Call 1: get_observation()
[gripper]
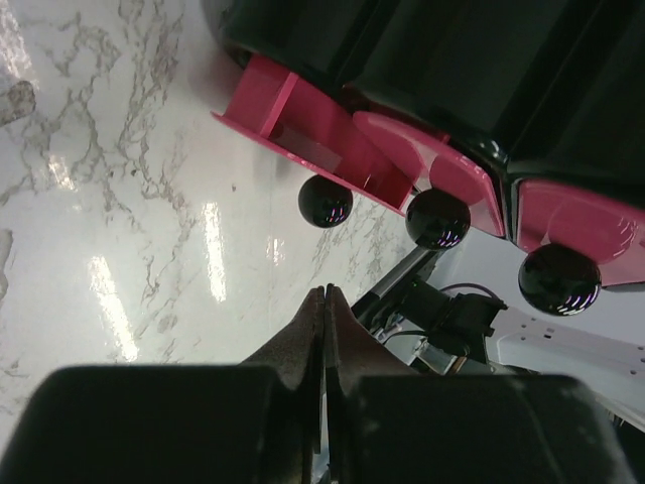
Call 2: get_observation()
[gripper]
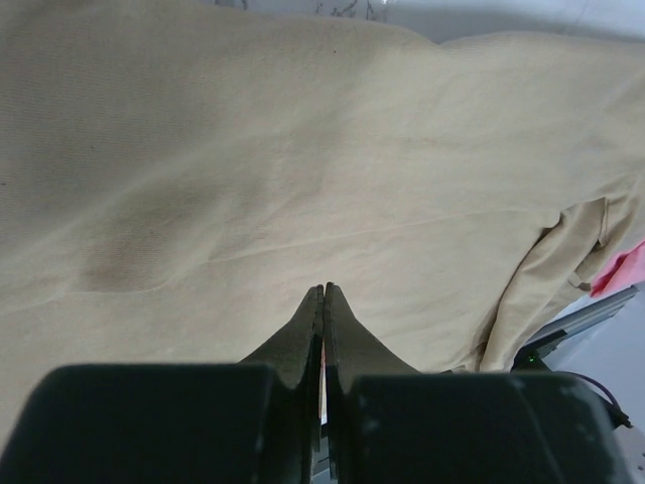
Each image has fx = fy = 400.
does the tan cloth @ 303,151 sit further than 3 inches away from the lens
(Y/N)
Y
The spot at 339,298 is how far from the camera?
5 inches
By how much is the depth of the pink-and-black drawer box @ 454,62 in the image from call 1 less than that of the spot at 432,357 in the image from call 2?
12 inches
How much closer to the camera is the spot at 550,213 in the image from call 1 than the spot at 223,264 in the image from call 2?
2 inches
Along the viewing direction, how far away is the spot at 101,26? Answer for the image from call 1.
5 inches
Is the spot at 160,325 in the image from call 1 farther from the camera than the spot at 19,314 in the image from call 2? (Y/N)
Y
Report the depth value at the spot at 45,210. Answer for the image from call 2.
5 inches
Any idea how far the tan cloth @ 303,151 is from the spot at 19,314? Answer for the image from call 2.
5 inches
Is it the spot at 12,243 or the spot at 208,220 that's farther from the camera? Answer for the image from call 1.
The spot at 208,220
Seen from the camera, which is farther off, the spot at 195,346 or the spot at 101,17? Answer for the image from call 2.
The spot at 195,346
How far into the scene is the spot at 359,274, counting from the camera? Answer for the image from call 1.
17 inches
